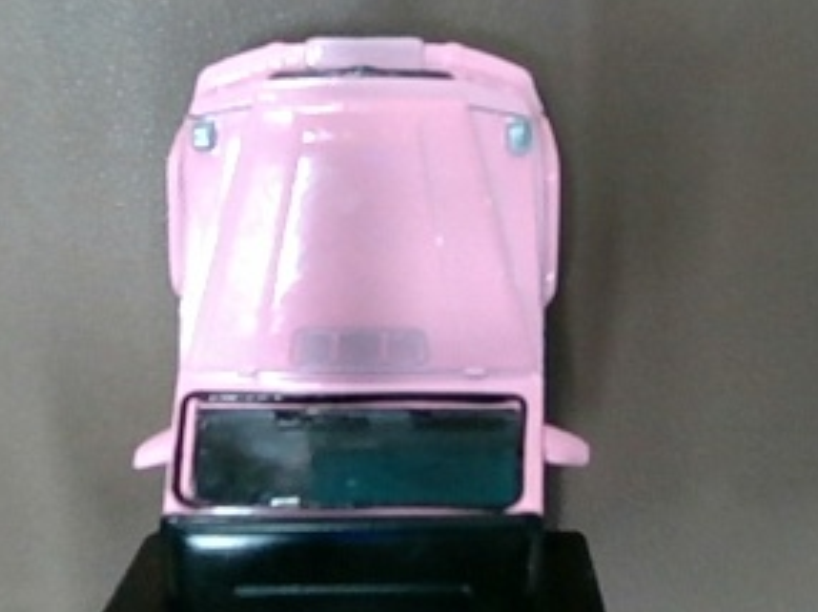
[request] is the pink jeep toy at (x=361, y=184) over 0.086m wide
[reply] no
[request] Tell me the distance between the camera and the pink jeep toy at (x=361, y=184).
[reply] about 0.133m
